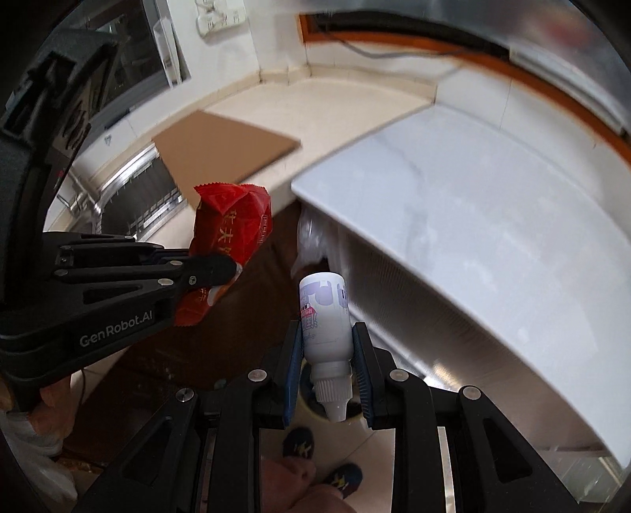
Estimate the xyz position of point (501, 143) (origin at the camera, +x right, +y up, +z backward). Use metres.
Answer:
(0.368, 0.238, -0.347)

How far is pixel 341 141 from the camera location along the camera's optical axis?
1.205 feet

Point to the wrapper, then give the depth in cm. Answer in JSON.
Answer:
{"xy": [233, 233], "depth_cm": 14.8}

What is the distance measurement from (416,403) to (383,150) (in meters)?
0.367

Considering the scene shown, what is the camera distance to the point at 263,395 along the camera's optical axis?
0.066 meters

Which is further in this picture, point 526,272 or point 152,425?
point 526,272

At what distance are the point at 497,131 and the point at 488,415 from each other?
0.566 m

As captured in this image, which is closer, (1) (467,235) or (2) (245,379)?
(2) (245,379)

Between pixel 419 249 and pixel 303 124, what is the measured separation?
33.8cm

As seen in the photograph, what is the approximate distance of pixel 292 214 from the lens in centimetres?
37.3

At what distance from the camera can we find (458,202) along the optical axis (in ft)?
0.901

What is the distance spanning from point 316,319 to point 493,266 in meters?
0.228

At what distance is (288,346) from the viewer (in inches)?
3.49

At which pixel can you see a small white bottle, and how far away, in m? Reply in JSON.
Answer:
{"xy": [325, 320], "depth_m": 0.103}

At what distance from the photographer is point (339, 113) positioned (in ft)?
1.433

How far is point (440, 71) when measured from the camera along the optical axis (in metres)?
0.366

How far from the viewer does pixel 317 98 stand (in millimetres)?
504

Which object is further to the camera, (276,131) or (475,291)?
(276,131)

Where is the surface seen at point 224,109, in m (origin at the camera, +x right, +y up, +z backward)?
(-0.269, 0.435, -0.565)
